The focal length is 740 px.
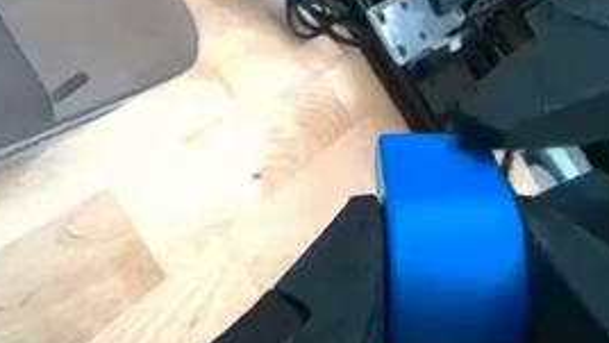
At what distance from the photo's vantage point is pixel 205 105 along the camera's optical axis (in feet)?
1.320

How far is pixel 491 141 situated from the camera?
0.337ft

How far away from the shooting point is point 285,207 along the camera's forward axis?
0.417m

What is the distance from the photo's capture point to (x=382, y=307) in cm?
8.3

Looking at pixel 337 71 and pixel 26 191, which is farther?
pixel 337 71

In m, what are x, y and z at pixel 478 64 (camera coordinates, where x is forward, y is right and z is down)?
(0.548, 0.133, -0.082)

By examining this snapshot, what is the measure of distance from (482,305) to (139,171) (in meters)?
0.280

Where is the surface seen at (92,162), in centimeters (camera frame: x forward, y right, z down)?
(33.1, -9.1, -0.5)

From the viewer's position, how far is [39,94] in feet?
1.056

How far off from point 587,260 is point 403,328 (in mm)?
23

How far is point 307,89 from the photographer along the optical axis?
48.0 cm

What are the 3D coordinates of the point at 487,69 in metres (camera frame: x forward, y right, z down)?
(0.543, 0.139, -0.077)

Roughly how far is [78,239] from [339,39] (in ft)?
0.918

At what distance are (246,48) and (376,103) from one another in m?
0.129

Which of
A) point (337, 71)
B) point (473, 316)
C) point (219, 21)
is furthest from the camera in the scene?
point (337, 71)

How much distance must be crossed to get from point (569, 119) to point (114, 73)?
235 mm

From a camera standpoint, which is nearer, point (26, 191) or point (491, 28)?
point (26, 191)

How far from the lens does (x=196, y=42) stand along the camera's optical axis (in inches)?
11.22

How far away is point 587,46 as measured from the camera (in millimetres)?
114

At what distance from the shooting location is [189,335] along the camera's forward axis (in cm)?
33.4

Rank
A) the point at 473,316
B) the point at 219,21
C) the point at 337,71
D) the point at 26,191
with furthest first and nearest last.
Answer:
the point at 337,71
the point at 219,21
the point at 26,191
the point at 473,316

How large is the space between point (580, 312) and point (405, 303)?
0.023 meters
